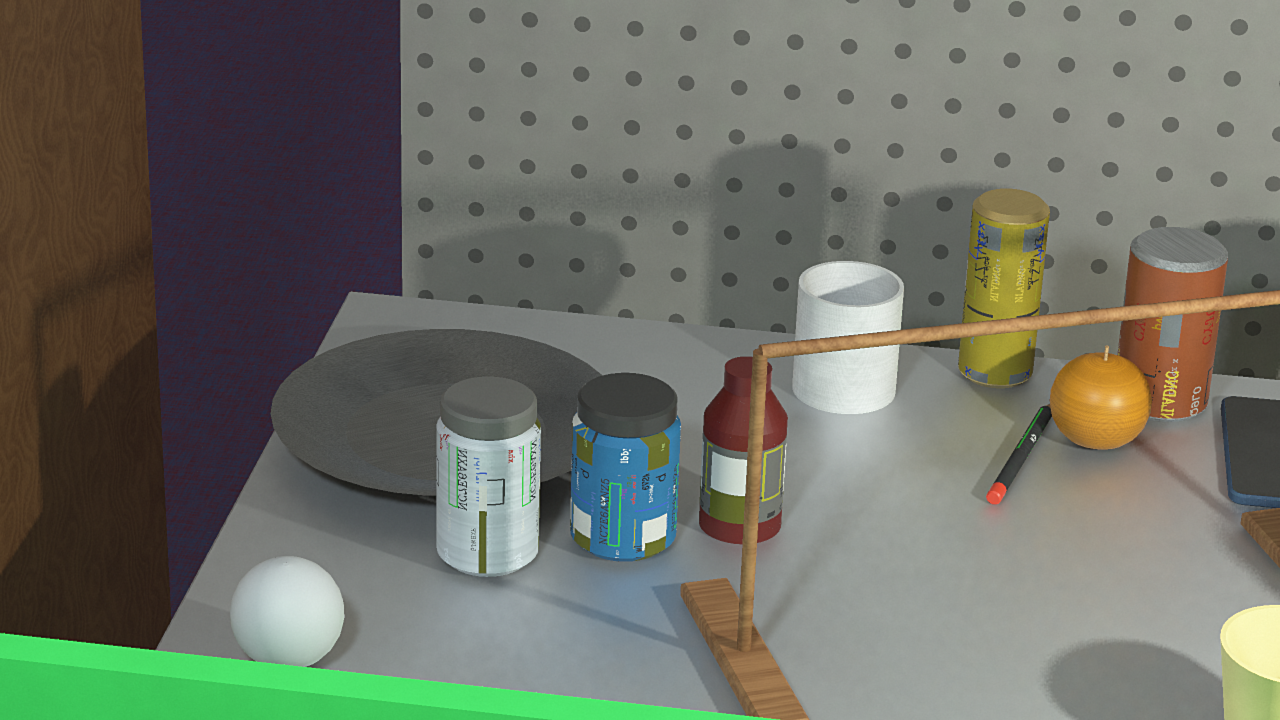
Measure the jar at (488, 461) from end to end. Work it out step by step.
True span ≈ 12.3 cm
Edges: (488, 377), (488, 576)
Apparent span = 576 - 377 = 199 px
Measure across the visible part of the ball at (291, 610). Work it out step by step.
True span ≈ 6.5 cm
Edges: (231, 604), (343, 616)
Apparent span = sqrt((343 - 231)^2 + (616 - 604)^2) = 113 px
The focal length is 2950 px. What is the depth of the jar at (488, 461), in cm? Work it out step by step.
Depth = focal length * true span / apparent span = 2950 * 12.3 / 199 = 182.3 cm
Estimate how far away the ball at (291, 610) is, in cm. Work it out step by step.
Depth = focal length * true span / apparent span = 2950 * 6.5 / 113 = 169.7 cm
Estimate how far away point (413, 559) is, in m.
1.850
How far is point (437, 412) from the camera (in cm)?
201.2
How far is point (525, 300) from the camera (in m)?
2.417
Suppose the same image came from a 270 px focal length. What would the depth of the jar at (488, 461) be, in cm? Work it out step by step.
Depth = focal length * true span / apparent span = 270 * 12.3 / 199 = 16.7 cm
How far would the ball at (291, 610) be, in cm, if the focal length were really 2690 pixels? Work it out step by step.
Depth = focal length * true span / apparent span = 2690 * 6.5 / 113 = 154.7 cm
